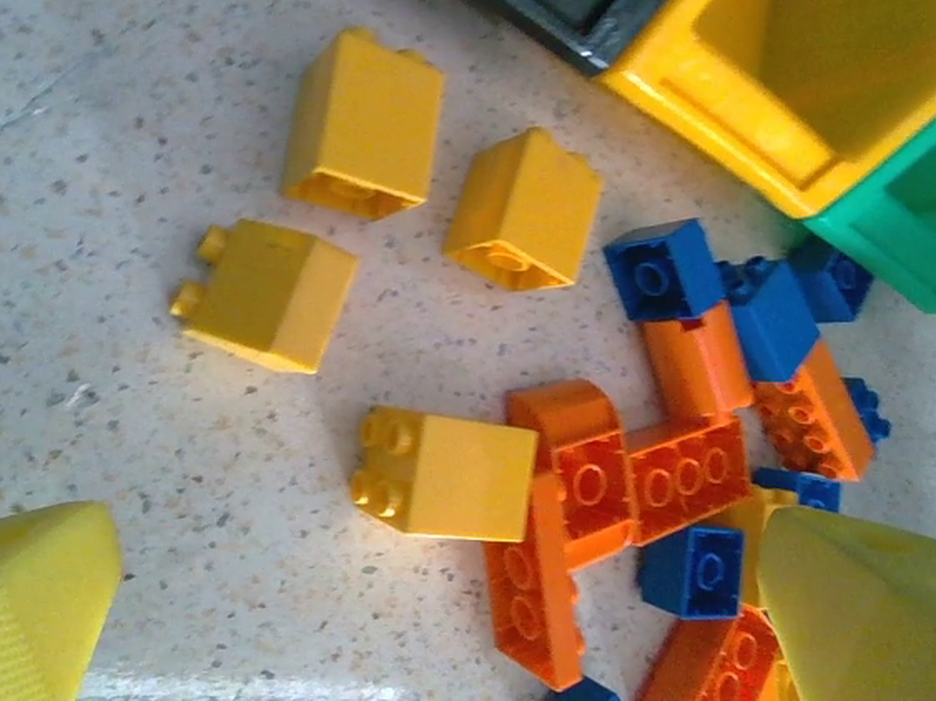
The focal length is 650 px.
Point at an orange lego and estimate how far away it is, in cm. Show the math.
Location: (572, 417)
Endpoints: (548, 386), (617, 550)
Apparent span = sqrt((617 - 548)^2 + (550 - 386)^2) = 178 px
Physical span ≈ 6.0 cm
Distance from the camera = focal length * physical span / apparent span = 650 * 6.0 / 178 = 21.9 cm
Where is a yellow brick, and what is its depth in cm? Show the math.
Location: (436, 475)
Endpoints: (362, 464), (528, 491)
Apparent span = sqrt((528 - 362)^2 + (491 - 464)^2) = 168 px
Physical span ≈ 4.8 cm
Distance from the camera = focal length * physical span / apparent span = 650 * 4.8 / 168 = 18.6 cm
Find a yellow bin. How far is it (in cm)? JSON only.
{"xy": [798, 57], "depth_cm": 28.7}
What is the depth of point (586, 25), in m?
0.20
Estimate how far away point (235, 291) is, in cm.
15.9
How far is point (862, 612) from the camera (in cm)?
7.3
